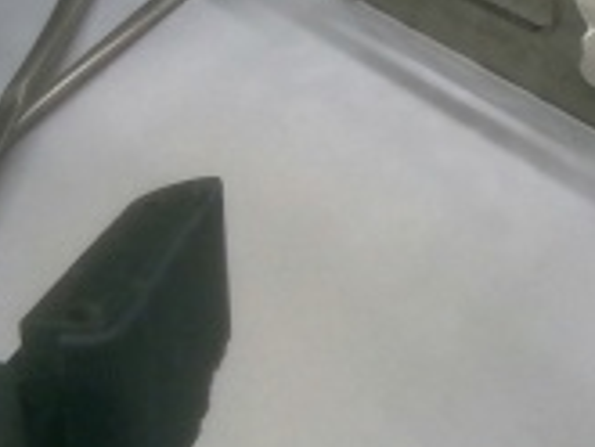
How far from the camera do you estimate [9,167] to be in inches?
11.81

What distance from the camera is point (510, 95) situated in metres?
0.259

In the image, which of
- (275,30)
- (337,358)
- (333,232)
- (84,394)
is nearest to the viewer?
(84,394)

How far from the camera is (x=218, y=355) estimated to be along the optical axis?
0.324ft

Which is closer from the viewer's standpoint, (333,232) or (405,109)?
(333,232)

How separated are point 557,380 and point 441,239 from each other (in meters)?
0.055

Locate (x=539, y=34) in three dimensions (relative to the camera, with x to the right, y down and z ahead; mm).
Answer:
(74, -58, 229)

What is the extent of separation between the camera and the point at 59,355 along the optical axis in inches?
2.69

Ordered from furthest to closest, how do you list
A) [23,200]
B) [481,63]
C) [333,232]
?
[23,200] > [481,63] > [333,232]

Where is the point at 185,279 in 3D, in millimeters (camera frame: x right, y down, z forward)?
(-11, 6, 85)

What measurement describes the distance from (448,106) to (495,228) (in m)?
0.055

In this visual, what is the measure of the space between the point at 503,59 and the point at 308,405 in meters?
0.129

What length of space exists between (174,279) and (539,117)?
0.644 ft

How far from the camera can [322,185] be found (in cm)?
25.6

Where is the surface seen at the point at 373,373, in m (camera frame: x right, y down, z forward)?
(0.021, 0.040, 0.212)

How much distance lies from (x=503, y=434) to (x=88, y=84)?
213 mm

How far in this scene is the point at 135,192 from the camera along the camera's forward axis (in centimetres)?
27.6

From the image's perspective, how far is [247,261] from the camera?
9.67 inches

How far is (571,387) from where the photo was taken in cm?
19.5

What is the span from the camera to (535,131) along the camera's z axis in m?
0.247

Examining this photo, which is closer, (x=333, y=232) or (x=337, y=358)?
(x=337, y=358)

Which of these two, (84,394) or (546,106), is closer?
(84,394)

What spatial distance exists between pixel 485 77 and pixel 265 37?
0.302ft
